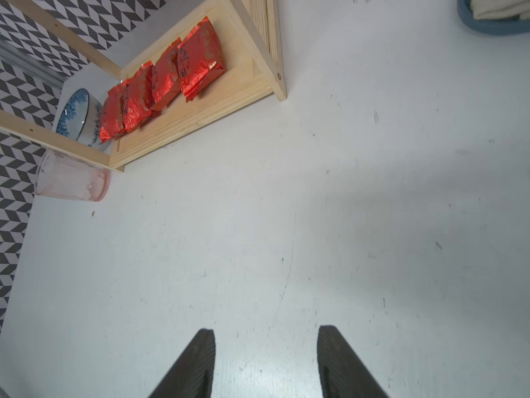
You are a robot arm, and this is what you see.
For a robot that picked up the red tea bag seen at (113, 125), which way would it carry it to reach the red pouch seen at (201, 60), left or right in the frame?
right

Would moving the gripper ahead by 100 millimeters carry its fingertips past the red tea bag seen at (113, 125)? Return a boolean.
False

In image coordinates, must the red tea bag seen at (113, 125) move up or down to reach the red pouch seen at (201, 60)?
up

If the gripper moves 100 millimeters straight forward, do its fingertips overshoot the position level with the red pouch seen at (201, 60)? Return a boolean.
False

